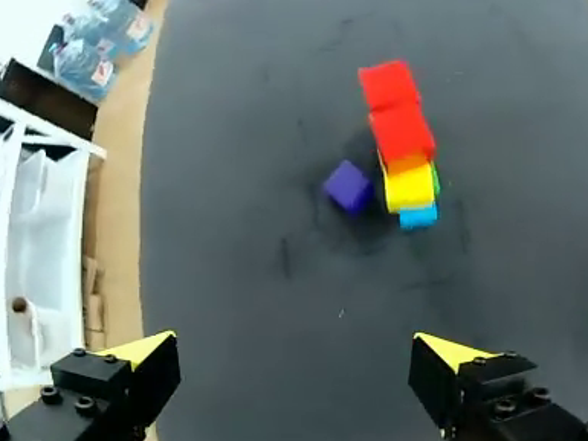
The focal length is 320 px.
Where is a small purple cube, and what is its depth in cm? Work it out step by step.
Position in the image: (347, 186)
Endpoints: (333, 174), (367, 202)
Apparent span = sqrt((367 - 333)**2 + (202 - 174)**2) = 44 px
Real span ~ 3.7 cm
Depth = focal length * real span / apparent span = 320 * 3.7 / 44 = 26.9 cm
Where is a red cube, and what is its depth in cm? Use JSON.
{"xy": [388, 83], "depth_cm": 17.2}
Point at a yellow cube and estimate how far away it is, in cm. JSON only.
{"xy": [408, 189], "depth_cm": 18.6}
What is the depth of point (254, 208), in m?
0.32
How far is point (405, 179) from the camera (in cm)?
18.7
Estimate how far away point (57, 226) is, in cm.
124.5
